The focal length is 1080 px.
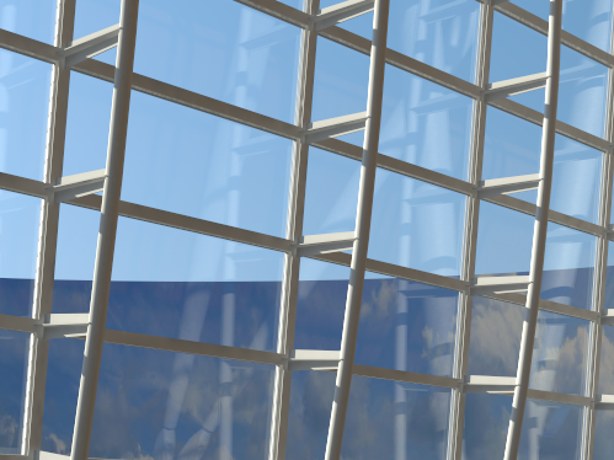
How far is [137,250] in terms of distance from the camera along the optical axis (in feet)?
31.5

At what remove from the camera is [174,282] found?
983cm

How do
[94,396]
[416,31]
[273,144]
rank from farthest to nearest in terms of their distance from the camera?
[416,31] → [273,144] → [94,396]

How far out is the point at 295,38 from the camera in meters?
11.1

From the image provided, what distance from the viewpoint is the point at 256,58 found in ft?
35.3

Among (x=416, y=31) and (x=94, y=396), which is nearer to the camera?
(x=94, y=396)

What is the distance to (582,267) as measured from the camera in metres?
14.3

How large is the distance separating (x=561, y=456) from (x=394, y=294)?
12.1ft

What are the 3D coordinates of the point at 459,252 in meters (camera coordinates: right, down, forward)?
(1.74, 0.27, 12.60)

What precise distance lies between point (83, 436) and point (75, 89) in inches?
118

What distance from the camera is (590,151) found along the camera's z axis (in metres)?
14.5

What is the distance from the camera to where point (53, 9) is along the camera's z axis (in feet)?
30.5

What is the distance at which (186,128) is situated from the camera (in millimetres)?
10096

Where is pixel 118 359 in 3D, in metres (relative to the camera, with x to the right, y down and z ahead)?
(-1.64, 1.12, 9.34)

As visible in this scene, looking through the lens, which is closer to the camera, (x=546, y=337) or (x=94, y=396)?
(x=94, y=396)

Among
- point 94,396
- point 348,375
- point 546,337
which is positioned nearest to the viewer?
point 94,396

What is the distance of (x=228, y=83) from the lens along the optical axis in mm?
10482

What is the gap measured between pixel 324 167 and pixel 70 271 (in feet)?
10.4

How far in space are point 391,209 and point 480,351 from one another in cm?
215

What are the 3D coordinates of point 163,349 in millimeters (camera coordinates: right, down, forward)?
(-1292, 1066, 9668)

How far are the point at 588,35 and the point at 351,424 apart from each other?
6459mm

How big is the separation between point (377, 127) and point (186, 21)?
1.97 m

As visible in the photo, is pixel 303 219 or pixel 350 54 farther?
pixel 350 54
